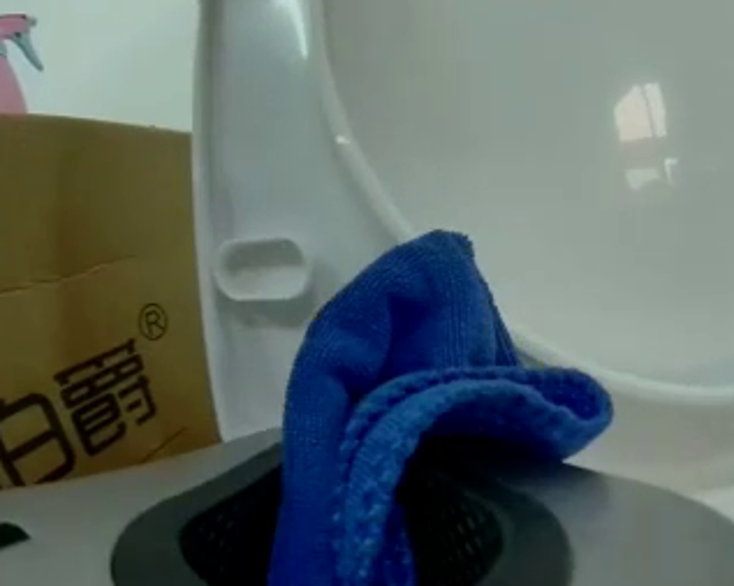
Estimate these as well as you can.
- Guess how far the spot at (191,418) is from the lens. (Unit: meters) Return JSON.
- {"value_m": 0.329}
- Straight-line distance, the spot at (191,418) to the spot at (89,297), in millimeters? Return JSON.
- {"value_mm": 159}
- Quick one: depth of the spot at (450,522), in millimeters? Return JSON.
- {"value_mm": 77}
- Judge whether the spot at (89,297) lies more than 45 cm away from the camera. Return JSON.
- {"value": false}
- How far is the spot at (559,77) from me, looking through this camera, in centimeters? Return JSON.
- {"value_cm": 9.8}
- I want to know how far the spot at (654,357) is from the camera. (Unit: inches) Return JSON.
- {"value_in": 4.0}
